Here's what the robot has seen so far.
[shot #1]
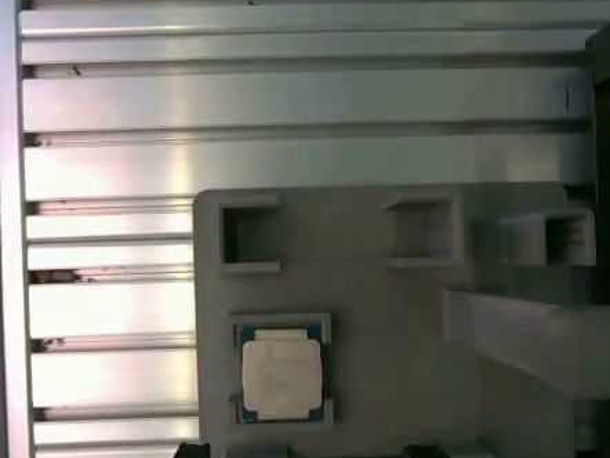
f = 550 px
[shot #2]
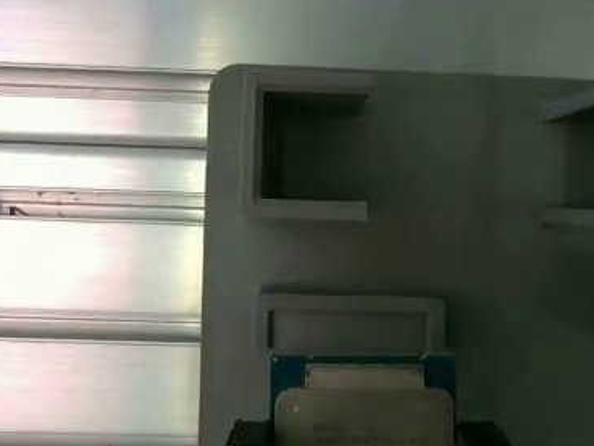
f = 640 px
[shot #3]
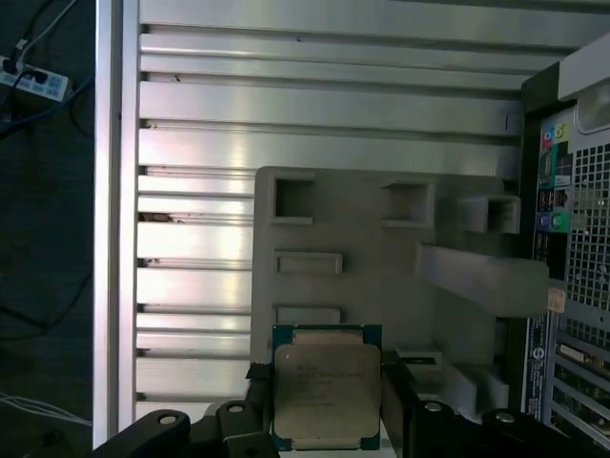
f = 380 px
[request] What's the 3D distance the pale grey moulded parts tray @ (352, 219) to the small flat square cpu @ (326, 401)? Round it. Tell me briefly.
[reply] Around 0.20 m.
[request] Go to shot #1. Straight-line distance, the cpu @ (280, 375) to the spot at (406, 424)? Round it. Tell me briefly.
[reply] My estimate is 0.08 m.
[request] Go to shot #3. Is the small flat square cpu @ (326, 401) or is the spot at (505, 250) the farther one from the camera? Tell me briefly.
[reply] I'd go with the spot at (505, 250).
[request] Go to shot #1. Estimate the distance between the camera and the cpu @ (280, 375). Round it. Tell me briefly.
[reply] Estimated at 0.29 m.
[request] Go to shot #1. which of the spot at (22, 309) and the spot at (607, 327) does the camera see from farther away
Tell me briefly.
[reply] The spot at (22, 309) is further.
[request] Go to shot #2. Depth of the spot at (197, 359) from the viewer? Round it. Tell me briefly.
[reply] About 0.21 m from the camera.
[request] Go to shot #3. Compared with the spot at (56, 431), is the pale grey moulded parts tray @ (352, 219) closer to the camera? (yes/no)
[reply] Yes.
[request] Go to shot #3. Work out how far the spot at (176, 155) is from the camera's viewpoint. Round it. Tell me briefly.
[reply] Close to 0.32 m.
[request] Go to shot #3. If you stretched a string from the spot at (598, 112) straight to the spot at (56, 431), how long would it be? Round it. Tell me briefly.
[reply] About 1.50 m.
